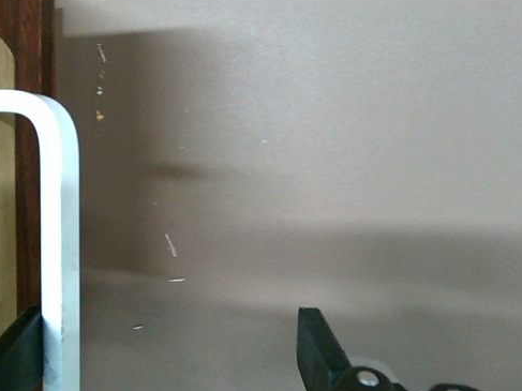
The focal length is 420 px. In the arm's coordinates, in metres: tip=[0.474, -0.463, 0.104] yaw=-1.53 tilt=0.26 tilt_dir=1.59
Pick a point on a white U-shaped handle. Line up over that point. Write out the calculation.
White U-shaped handle: at (57, 138)
Where the gripper would land: (232, 239)
Gap right in the picture ~ -0.029 m
Gap up in the picture ~ 0.072 m
Picture right, in the arm's axes = (cos(yaw), sin(yaw)) = (cos(-1.53), sin(-1.53)) = (0.041, -0.999)
Picture up, in the arm's axes = (-sin(yaw), cos(yaw)) = (0.999, 0.041)
Move = gap right * picture right + gap up * picture up = -0.029 * (0.041, -0.999) + 0.072 * (0.999, 0.041) = (0.071, 0.032) m
Target = tip + move = (0.474, -0.463) + (0.071, 0.032) = (0.545, -0.431) m
Length of the move = sqrt(0.071**2 + 0.032**2) = 0.078 m
Lined up before the move (within 0.02 m)? 0.078 >= 0.02, so no
